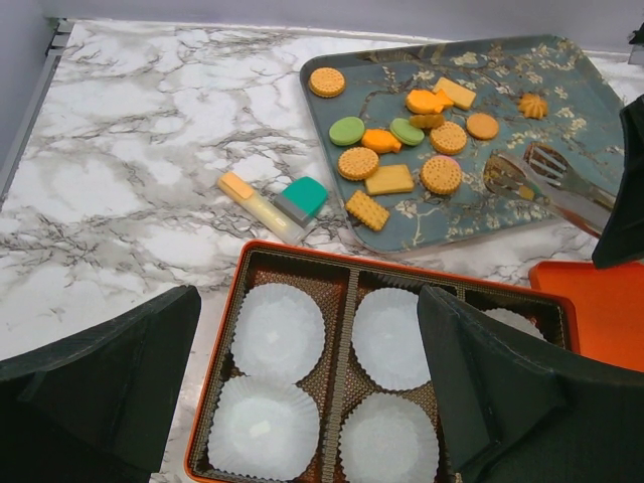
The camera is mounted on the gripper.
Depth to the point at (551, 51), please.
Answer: Around 61.7 centimeters.
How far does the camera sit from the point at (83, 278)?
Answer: Around 39.4 centimeters.
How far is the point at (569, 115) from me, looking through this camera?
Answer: Around 55.7 centimeters.
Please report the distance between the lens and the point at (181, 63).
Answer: Around 53.7 centimeters.
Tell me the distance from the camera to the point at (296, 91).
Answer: Around 53.4 centimeters.
